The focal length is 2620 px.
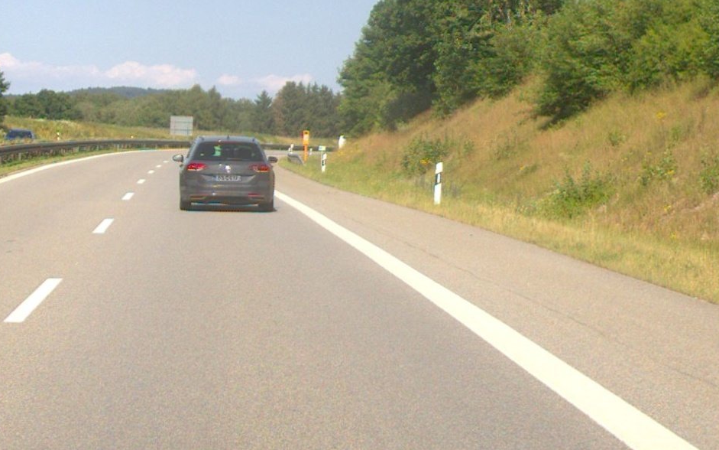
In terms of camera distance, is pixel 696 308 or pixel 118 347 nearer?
pixel 118 347

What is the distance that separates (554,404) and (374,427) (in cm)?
151

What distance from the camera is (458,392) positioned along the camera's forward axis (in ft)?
49.8

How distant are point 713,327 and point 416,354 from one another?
3541 millimetres

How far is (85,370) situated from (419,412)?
118 inches

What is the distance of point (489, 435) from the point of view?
13.1m

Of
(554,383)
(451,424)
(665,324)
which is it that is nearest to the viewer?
(451,424)

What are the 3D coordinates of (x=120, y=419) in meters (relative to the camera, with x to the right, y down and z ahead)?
(-1.25, 1.01, 13.72)

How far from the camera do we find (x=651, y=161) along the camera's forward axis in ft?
199

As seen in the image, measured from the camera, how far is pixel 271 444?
1265 cm

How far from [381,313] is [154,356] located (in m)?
4.54

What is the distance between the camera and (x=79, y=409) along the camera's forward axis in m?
14.2

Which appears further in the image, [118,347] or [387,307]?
[387,307]

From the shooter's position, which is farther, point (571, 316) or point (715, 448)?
point (571, 316)

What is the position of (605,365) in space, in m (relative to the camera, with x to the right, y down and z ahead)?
(1.58, 0.90, 16.98)

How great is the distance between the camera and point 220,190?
154 feet

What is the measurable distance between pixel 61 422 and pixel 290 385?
2.26m

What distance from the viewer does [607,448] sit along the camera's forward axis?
12524 mm

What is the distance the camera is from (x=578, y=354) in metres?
17.9

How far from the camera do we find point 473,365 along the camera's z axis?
16.9 meters

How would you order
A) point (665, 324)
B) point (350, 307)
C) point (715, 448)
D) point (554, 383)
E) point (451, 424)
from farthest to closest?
point (350, 307) → point (665, 324) → point (554, 383) → point (451, 424) → point (715, 448)

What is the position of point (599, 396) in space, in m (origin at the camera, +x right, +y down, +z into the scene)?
(1.36, 0.96, 14.99)

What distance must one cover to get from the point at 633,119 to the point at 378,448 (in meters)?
63.3
